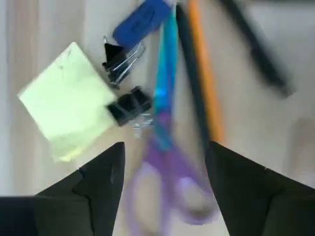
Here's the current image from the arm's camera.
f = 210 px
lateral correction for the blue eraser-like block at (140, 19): Left.
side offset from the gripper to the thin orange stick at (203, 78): Right 33 mm.
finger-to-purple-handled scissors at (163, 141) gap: 78 mm.
